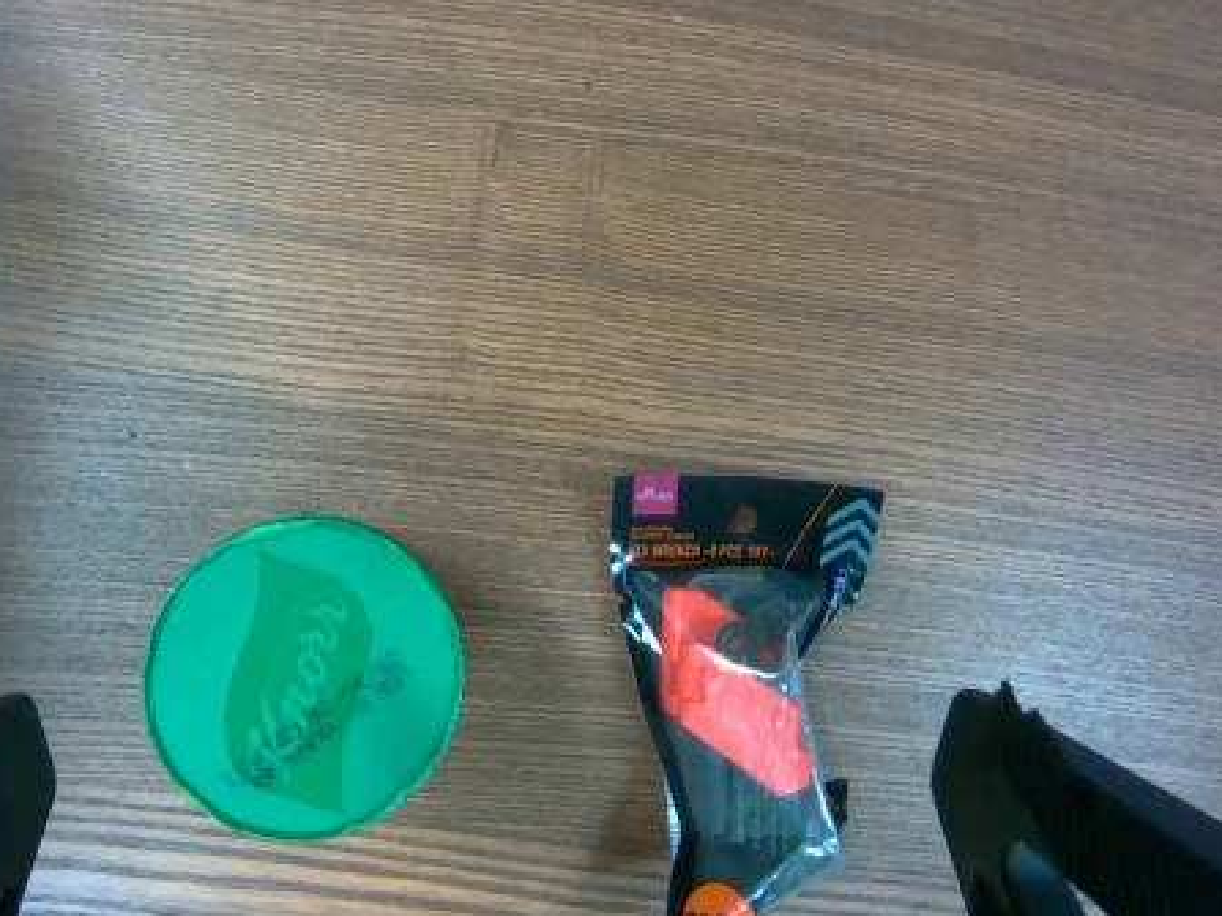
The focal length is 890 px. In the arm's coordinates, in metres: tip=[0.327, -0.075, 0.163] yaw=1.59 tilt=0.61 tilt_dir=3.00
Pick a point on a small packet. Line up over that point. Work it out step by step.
Small packet: at (742, 550)
Spot straight below the gripper: (439, 655)
Offset right in the picture ~ 0.096 m
Offset up in the picture ~ 0.024 m
Picture right, in the arm's axes = (cos(yaw), sin(yaw)) = (cos(1.59), sin(1.59)) = (-0.019, 1.000)
Picture up, in the arm's axes = (-sin(yaw), cos(yaw)) = (-1.000, -0.019)
Move = offset right * picture right + offset up * picture up = 0.096 * (-0.019, 1.000) + 0.024 * (-1.000, -0.019) = (-0.026, 0.096) m
New position = tip + move = (0.327, -0.075) + (-0.026, 0.096) = (0.301, 0.021) m
Length of the move = sqrt((-0.026)**2 + 0.096**2) = 0.099 m
Lined up before moving (within 0.02 m)? 0.099 >= 0.02, so no
